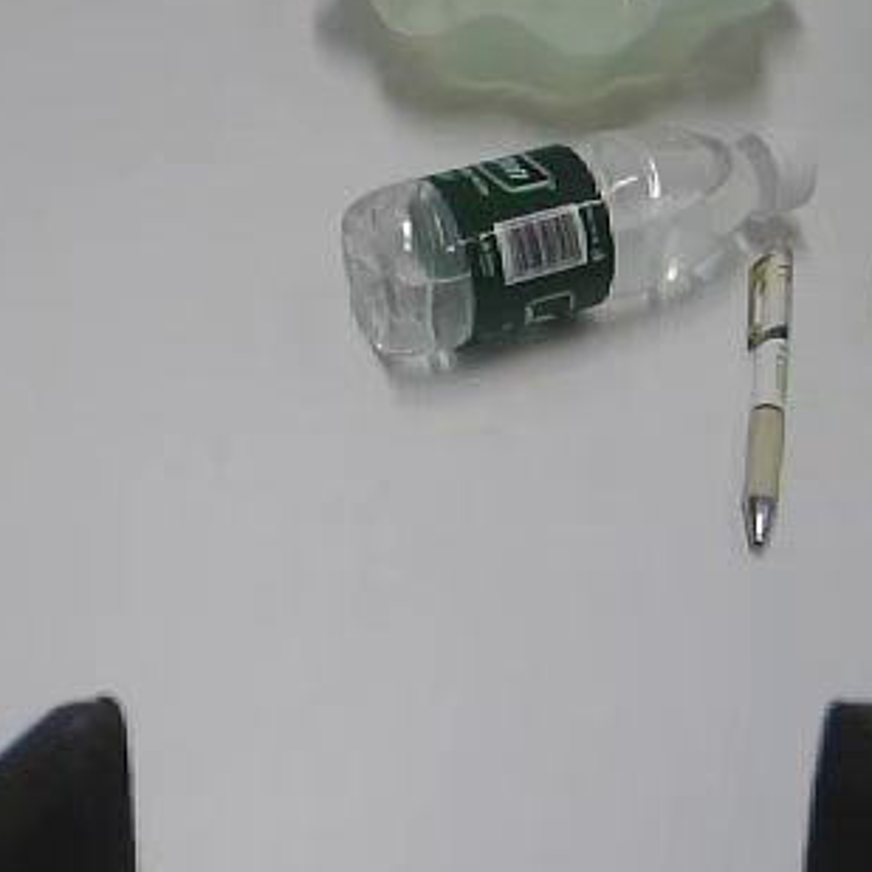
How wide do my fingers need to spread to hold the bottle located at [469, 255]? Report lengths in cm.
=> The bottle located at [469, 255] measures 5.4 centimetres across.
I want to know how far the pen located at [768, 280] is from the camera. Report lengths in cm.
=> The camera is separated from the pen located at [768, 280] by 50.5 centimetres.
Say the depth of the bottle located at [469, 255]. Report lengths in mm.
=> From the lens, the bottle located at [469, 255] is about 442 millimetres away.
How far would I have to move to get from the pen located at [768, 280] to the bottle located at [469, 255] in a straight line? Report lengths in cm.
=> The segment joining the pen located at [768, 280] and the bottle located at [469, 255] has a length of 12.7 centimetres.
